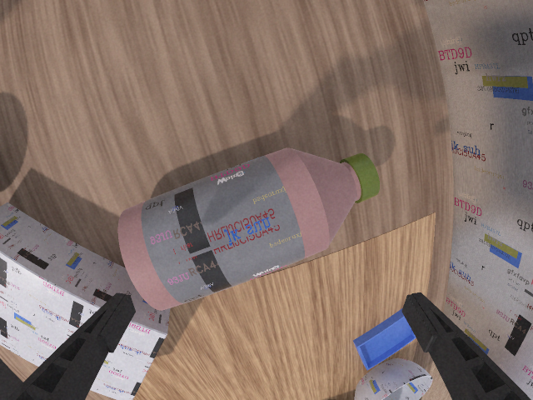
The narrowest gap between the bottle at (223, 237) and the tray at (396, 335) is 16.9 cm.
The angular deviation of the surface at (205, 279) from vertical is 76 degrees.
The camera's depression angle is 68 degrees.
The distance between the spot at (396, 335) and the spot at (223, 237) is 28.4 cm.
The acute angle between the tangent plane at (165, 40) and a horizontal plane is 0 degrees.
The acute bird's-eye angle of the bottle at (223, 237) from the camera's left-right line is 18 degrees.
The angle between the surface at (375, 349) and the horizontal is 0 degrees.
